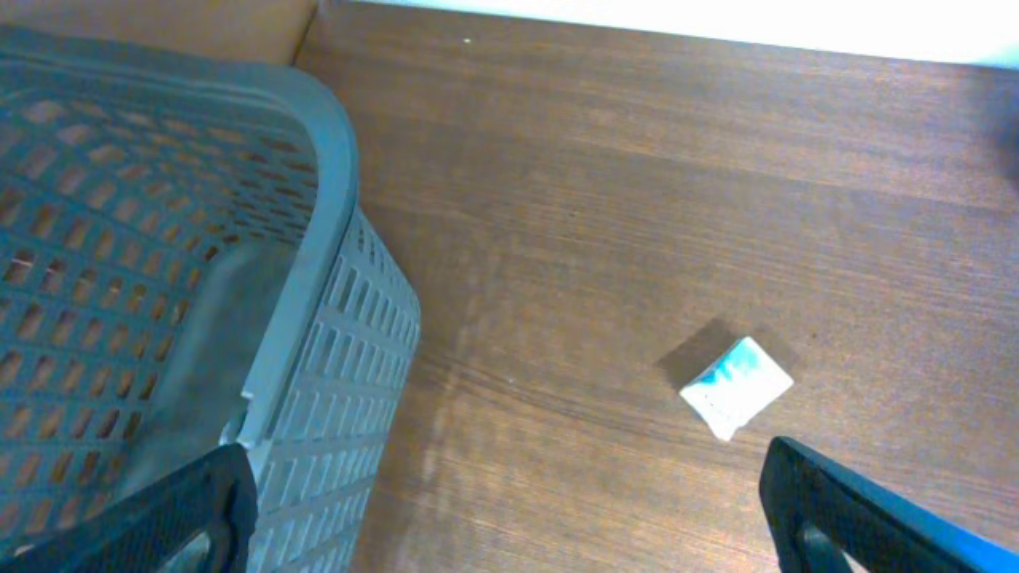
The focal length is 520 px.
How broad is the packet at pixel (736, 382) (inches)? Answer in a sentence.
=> The physical width of the packet at pixel (736, 382) comes out to 2.1 in.
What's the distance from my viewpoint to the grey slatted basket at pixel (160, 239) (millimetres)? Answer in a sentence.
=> The estimated depth of the grey slatted basket at pixel (160, 239) from the camera is 460 mm.
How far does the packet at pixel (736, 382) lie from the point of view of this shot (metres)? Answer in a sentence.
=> The range from the camera to the packet at pixel (736, 382) is 0.421 m.
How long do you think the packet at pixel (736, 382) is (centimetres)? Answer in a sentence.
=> The estimated length of the packet at pixel (736, 382) is 7.6 cm.
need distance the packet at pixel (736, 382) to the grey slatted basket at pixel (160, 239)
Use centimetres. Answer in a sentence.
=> The distance separating the packet at pixel (736, 382) and the grey slatted basket at pixel (160, 239) is roughly 51.5 cm.
